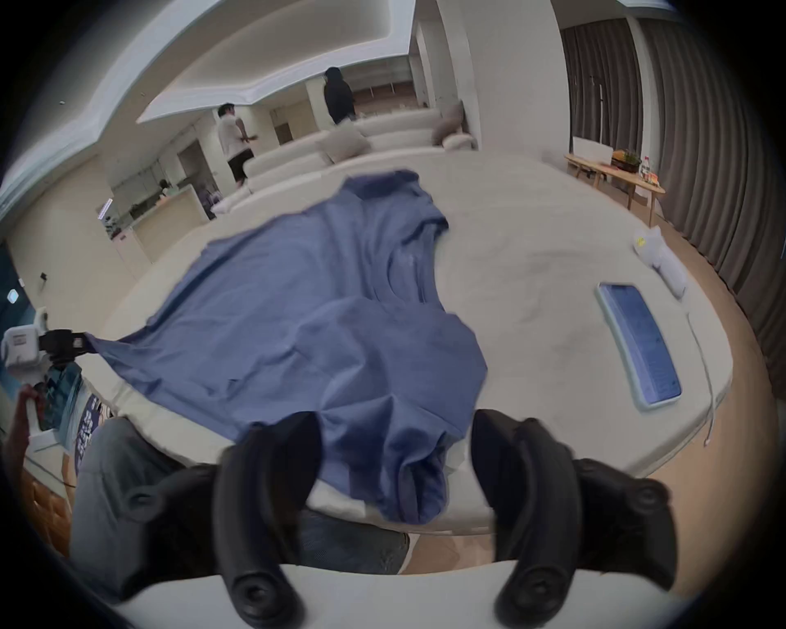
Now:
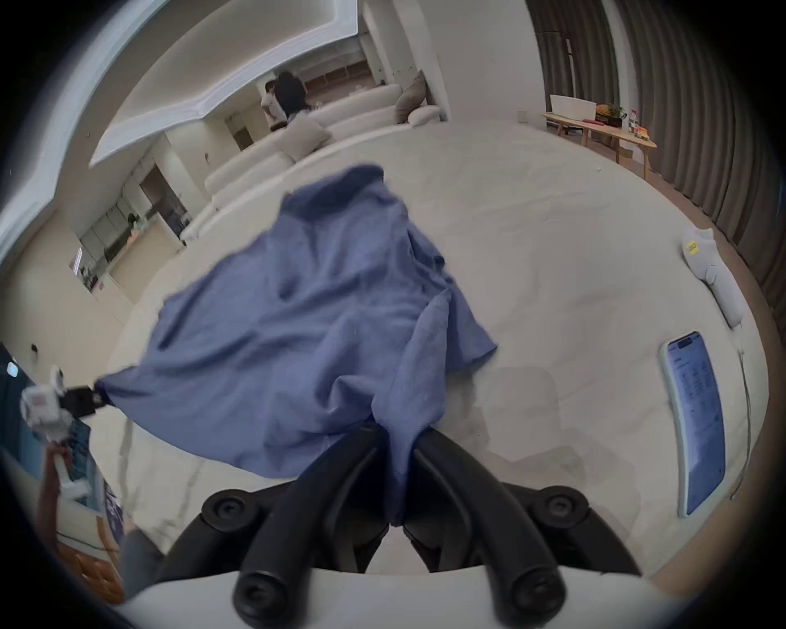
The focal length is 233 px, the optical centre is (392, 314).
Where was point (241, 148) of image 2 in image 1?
[281, 141]
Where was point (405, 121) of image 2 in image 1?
[440, 144]
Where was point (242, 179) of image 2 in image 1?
[281, 170]
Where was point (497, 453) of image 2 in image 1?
[478, 313]
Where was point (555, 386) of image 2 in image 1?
[517, 287]
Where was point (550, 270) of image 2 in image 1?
[522, 238]
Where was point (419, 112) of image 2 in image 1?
[453, 138]
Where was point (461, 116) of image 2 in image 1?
[490, 147]
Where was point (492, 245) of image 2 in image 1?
[487, 223]
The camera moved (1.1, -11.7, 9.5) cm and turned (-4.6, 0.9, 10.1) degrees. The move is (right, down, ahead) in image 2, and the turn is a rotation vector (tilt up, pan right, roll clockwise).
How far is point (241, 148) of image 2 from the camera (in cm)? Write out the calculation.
Match in image 1: (281, 141)
Lens distortion: too large to triangulate
Depth by eye ≈ 462.1 cm
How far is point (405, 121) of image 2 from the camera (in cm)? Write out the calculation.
Match in image 1: (440, 144)
Lens distortion: too large to triangulate
Depth by eye ≈ 147.3 cm
